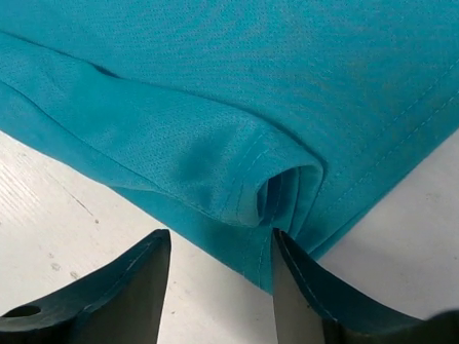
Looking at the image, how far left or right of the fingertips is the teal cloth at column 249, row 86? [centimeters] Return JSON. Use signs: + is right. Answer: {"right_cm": 1.1}
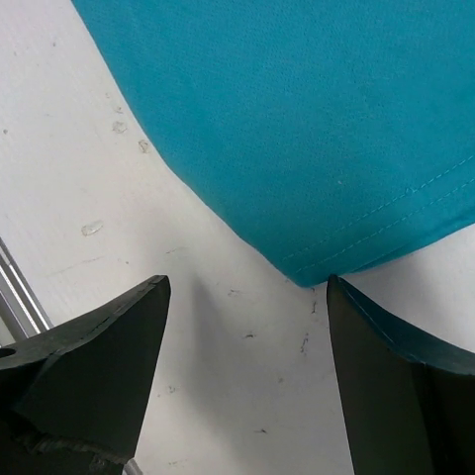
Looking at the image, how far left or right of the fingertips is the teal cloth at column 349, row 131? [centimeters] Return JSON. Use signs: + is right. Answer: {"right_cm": 3.9}
